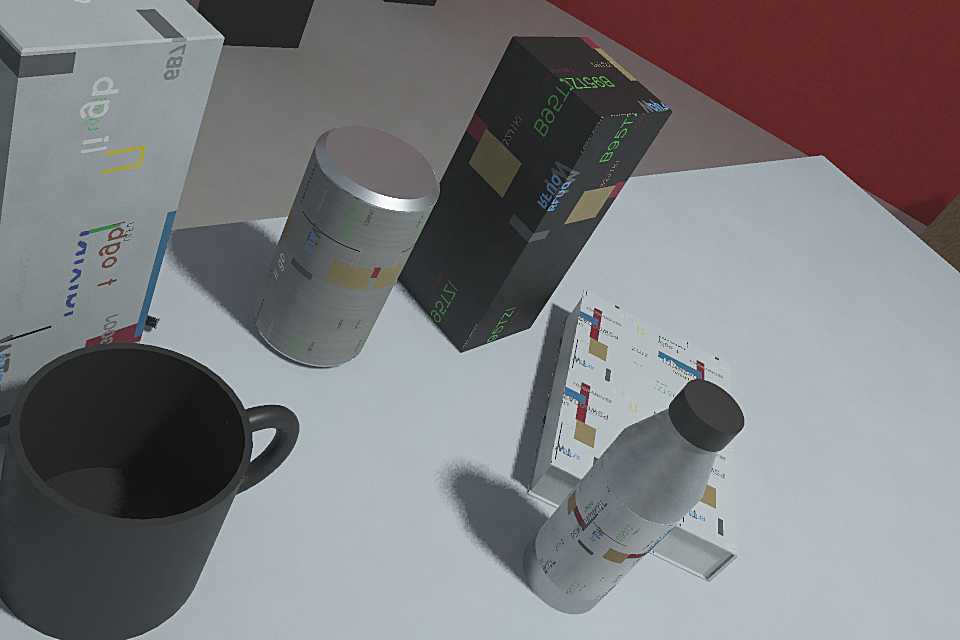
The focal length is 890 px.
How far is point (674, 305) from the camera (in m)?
0.712
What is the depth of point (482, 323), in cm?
54.5
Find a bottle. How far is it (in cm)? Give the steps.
Position in the image: (630, 498)
Edge pixels: (597, 460), (670, 530)
Apparent span = sqrt((670 - 597)^2 + (530 - 460)^2) = 101 px
Actual span: about 4.5 cm
Depth = focal length * actual span / apparent span = 890 * 4.5 / 101 = 39.7 cm
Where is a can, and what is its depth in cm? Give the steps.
Position in the image: (344, 244)
Edge pixels: (284, 355), (394, 136)
Apparent span = sqrt((394 - 284)^2 + (355 - 136)^2) = 245 px
Actual span: about 13.2 cm
Depth = focal length * actual span / apparent span = 890 * 13.2 / 245 = 48.0 cm
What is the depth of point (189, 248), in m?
0.521
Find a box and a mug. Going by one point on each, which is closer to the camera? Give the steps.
Box: pixel (528, 186), depth: about 49.3 cm
Mug: pixel (127, 465), depth: about 39.6 cm
Depths: 39.6 < 49.3
Closer to the camera: mug
